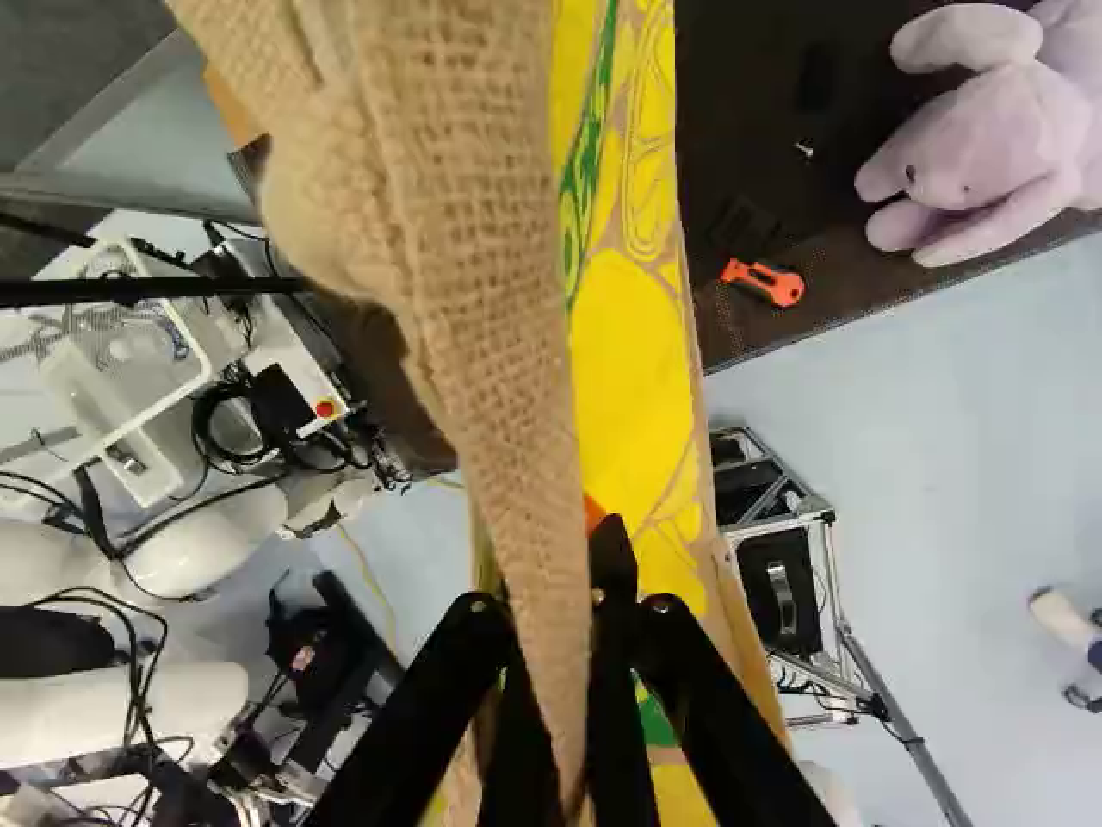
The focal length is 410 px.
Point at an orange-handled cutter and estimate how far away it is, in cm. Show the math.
Position in the image: (779, 285)
Edges: (729, 262), (801, 296)
Size in the image = sqrt((801 - 729)**2 + (296 - 262)**2) = 80 px
Actual size ~ 9.9 cm
Depth = focal length * actual size / size in the image = 410 * 9.9 / 80 = 50.7 cm
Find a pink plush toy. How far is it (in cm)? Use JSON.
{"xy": [1001, 154], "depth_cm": 31.9}
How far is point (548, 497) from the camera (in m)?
0.08
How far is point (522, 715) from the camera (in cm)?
9.5
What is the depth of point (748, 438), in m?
1.10
